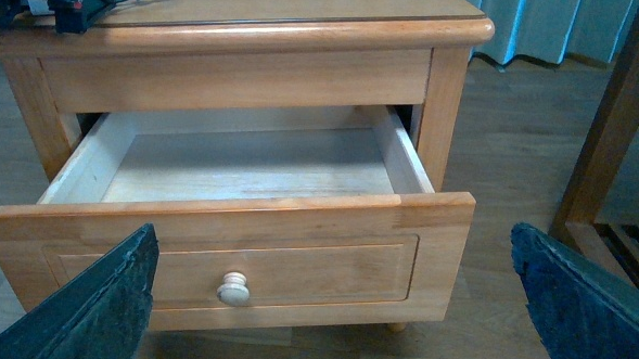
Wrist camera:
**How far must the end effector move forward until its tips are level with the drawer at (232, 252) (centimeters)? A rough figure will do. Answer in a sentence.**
The approach depth from the fingertips to the drawer at (232, 252) is about 17 centimeters.

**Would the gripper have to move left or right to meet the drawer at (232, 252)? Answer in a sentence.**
The lateral correction needed for the drawer at (232, 252) is to the left.

